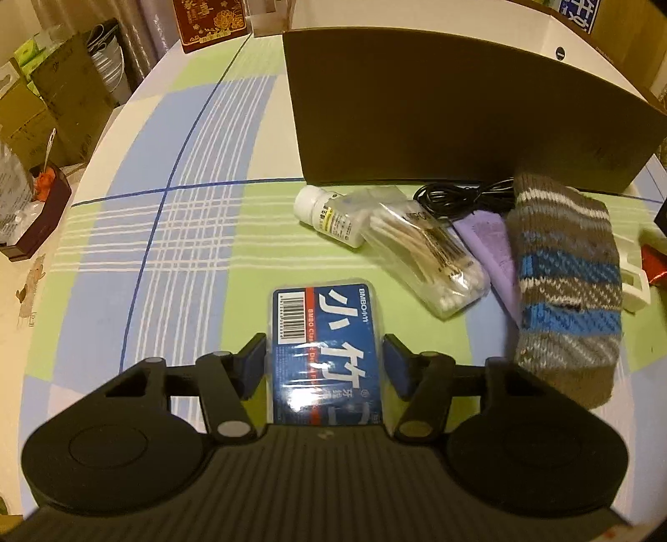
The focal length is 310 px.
Q: Quick one: depth of the spot at column 543, row 58?
1: 7 cm
2: 4 cm
3: 11 cm
A: 3
Q: Quick one: depth of the spot at column 334, row 234?
1: 2 cm
2: 10 cm
3: 19 cm
4: 5 cm
A: 3
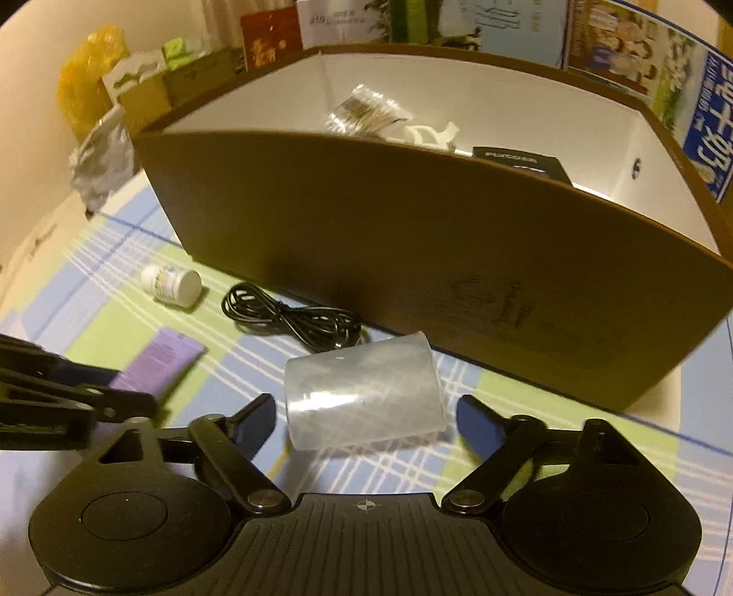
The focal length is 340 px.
Q: Quick one: depth of the spot at column 588, row 198?
1: 4 cm
2: 13 cm
3: 6 cm
4: 8 cm
A: 4
Q: Quick one: depth of the spot at column 454, row 345?
1: 7 cm
2: 18 cm
3: 4 cm
4: 11 cm
A: 2
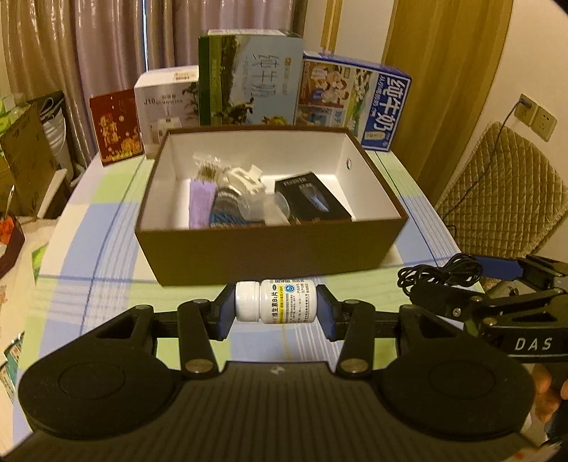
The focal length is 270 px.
Q: Quick one: depth of the spot at column 313, row 329?
1: 4 cm
2: 8 cm
3: 33 cm
4: 17 cm
A: 3
Q: Quick one: depth of the spot at column 375, row 174?
1: 154 cm
2: 39 cm
3: 78 cm
A: 2
